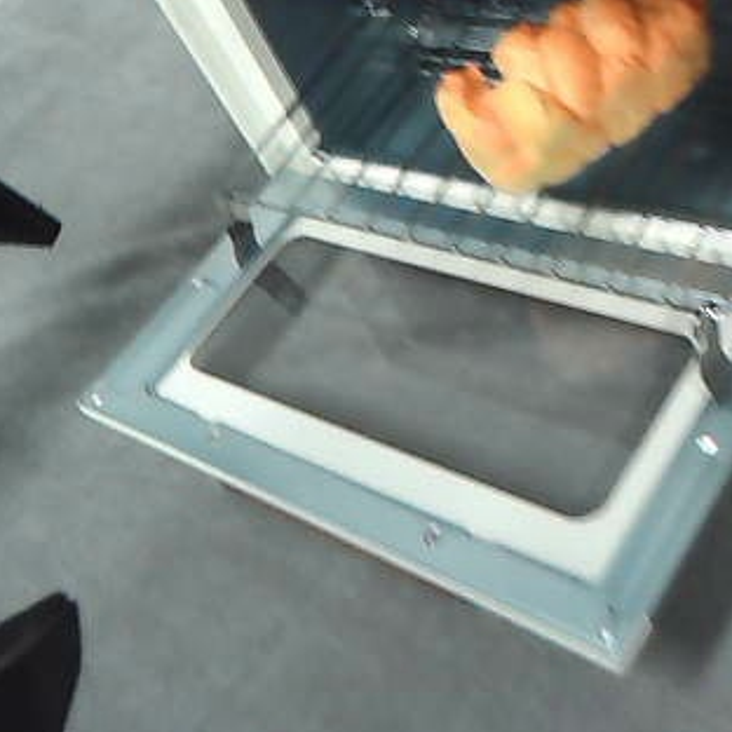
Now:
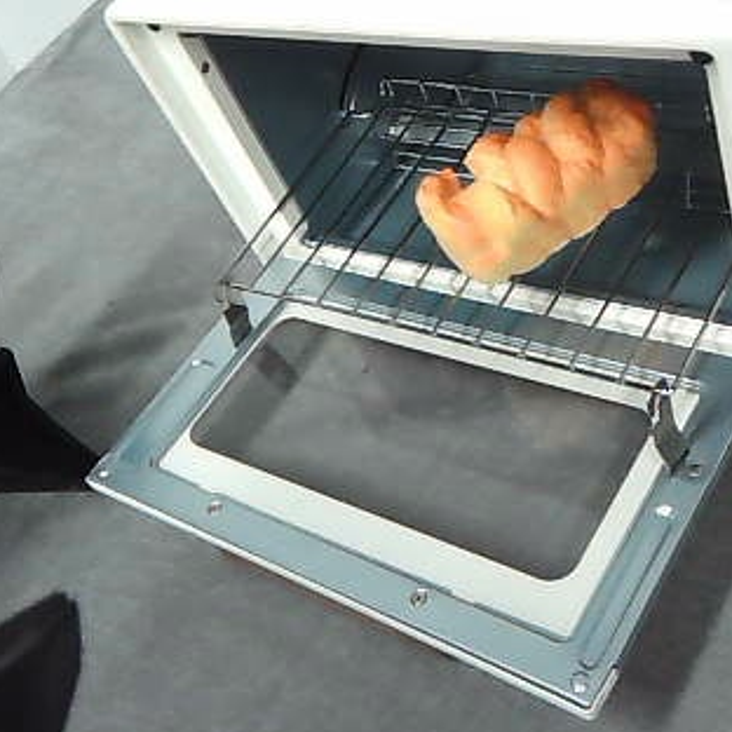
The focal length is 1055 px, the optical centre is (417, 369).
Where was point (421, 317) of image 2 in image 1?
[441, 235]
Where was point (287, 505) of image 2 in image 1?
[293, 434]
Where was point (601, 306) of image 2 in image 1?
[642, 222]
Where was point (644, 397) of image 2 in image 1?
[689, 323]
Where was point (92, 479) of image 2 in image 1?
[85, 405]
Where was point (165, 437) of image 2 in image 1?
[163, 362]
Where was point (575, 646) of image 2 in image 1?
[604, 591]
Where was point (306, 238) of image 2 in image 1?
[317, 148]
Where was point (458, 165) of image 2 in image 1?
[485, 63]
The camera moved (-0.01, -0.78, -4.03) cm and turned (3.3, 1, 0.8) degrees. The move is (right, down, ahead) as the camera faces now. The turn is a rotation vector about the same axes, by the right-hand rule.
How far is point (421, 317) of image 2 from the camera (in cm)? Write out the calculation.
Same point in image 1: (441, 235)
Lens distortion: small
With the camera's turn undone = (441, 235) rotated by (-3.3, -1, -0.8) degrees = (421, 296)
Parallax in y = 296 − 317 = -21 px
Pixels from centre = 296 − 369 = -73 px
Depth = (focal length × move down − pixels from centre × move ahead) / parallax = (1055 × (-0.78) − (-73) × (-4.03)) / (-21) = (-822.9 − 294.19) / (-21) = -1117.09 / (-21) = 53.2 cm
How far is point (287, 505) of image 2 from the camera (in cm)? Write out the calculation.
Same point in image 1: (293, 434)
Lens distortion: small
With the camera's turn undone = (293, 434) rotated by (-3.3, -1, -0.8) degrees = (275, 497)
Parallax in x = 275 − 287 = -12 px
Pixels from centre = 275 − 417 = -142 px
Depth = (focal length × move right − pixels from centre × move ahead) / parallax = (1055 × (-0.01) − (-142) × (-4.03)) / (-12) = (-10.55 − 572.26) / (-12) = -582.81 / (-12) = 48.6 cm
